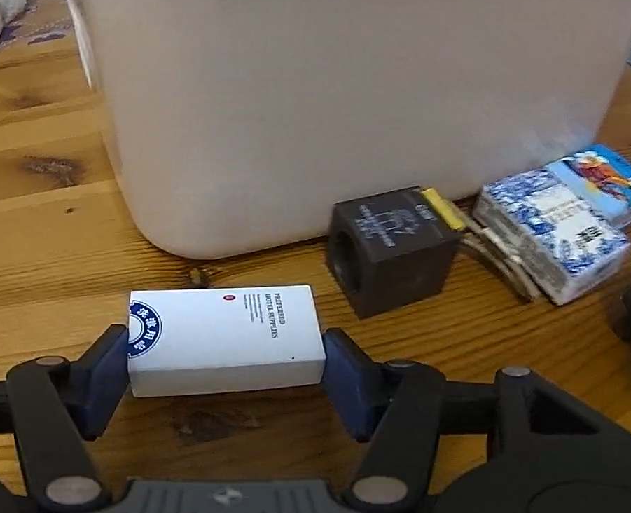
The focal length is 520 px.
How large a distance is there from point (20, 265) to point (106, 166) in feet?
0.250

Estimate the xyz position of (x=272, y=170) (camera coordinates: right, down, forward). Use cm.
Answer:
(-1.4, -2.9, 17.5)

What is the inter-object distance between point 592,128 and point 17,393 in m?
0.296

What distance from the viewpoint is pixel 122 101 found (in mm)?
150

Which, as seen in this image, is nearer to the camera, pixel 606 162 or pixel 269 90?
pixel 269 90

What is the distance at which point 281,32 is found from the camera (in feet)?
0.445

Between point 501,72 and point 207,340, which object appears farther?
point 501,72

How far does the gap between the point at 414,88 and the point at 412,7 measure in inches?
1.27

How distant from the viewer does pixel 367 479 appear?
68mm

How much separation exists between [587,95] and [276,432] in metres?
0.214

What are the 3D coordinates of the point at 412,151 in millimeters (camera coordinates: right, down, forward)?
(37, -39, 195)

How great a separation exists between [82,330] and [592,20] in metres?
0.246

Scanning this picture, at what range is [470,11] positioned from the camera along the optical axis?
15.5 centimetres

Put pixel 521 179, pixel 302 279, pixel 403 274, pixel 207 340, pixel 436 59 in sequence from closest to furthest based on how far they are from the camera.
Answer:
1. pixel 207 340
2. pixel 436 59
3. pixel 403 274
4. pixel 302 279
5. pixel 521 179

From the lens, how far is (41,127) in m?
0.274

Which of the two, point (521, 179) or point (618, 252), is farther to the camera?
point (521, 179)

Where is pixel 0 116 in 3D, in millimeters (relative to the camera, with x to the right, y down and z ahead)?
(-199, -88, 282)

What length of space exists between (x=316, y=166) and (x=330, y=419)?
0.086 meters

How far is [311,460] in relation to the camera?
0.156 meters

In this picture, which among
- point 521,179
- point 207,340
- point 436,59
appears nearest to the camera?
point 207,340

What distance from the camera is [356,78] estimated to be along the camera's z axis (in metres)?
0.158

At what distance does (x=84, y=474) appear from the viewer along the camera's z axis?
0.062m

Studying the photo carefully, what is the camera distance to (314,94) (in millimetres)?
157
